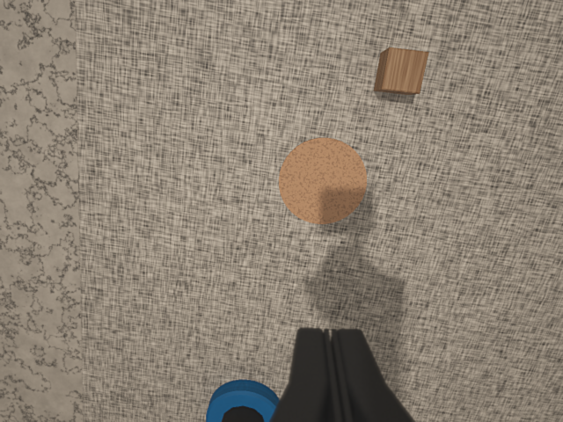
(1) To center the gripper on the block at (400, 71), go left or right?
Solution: right
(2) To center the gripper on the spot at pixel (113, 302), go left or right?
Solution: left
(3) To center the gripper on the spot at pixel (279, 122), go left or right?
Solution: left
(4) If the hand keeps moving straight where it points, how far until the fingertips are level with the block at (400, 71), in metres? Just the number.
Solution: 0.221
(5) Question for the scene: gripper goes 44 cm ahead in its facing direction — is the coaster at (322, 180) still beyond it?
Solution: nope
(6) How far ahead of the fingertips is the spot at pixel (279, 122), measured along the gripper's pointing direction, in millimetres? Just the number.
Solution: 252
